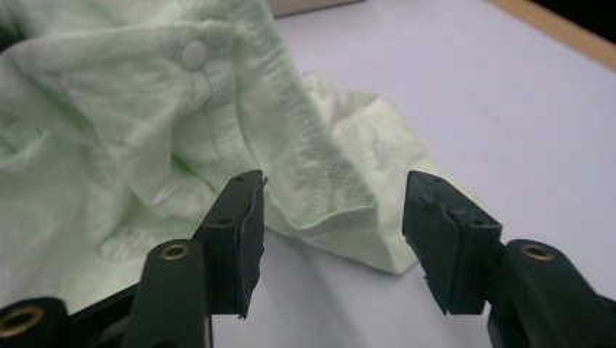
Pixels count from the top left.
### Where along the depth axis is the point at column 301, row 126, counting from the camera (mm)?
Roughly 115 mm from the viewpoint.

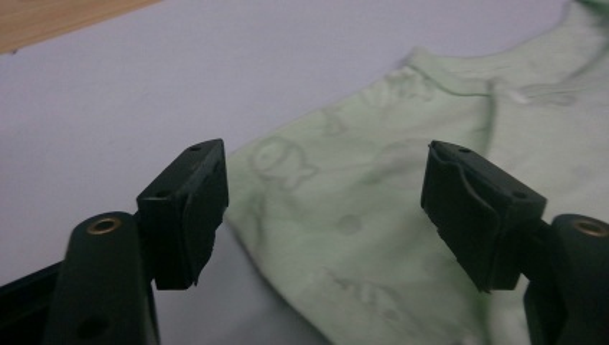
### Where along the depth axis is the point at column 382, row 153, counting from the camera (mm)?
Roughly 127 mm from the viewpoint.

